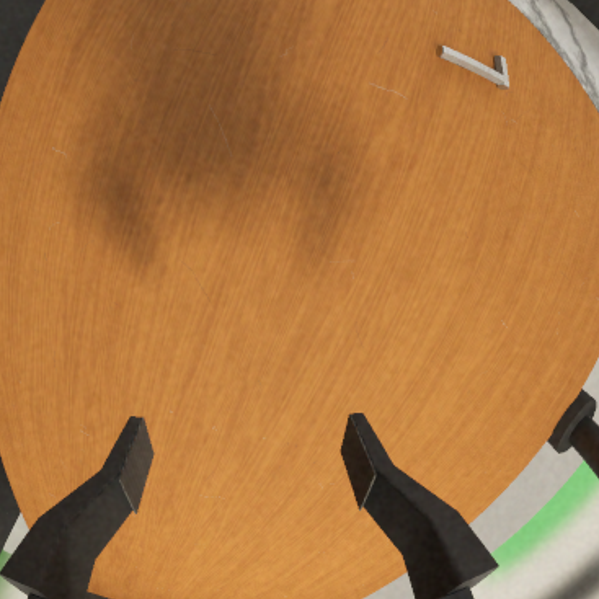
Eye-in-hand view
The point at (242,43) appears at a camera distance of 0.118 meters.
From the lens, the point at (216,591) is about 0.295 meters away.
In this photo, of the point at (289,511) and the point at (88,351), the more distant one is the point at (289,511).
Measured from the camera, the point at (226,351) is 0.169 meters away.
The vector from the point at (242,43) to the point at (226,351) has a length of 0.173 meters.
